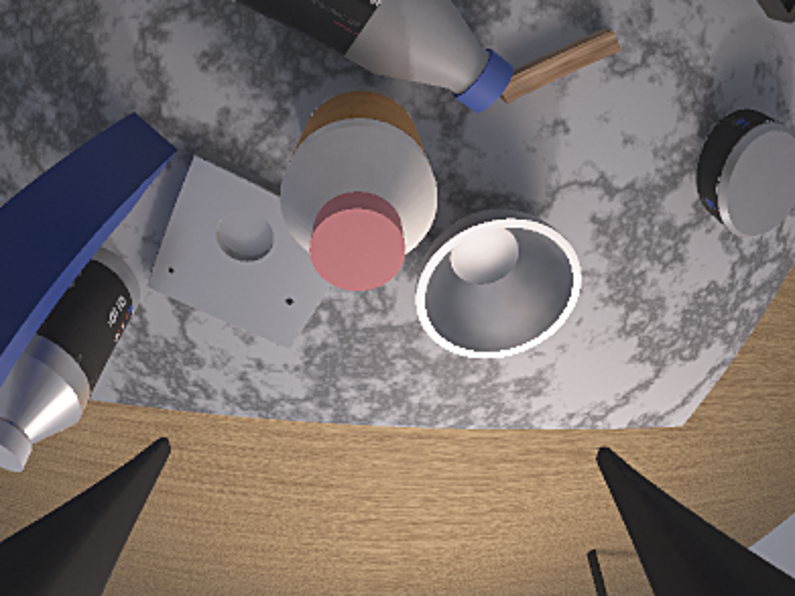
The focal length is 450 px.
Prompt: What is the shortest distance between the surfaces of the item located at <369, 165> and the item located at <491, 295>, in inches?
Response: 1.1

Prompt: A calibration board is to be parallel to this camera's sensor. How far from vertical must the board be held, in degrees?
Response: 53

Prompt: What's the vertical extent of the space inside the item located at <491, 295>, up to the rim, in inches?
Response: 1.7

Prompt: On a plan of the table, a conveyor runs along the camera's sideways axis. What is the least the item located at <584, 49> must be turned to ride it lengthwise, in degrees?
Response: 31

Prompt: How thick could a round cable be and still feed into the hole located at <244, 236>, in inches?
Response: 1.4

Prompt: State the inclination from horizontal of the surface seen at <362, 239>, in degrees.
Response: 0

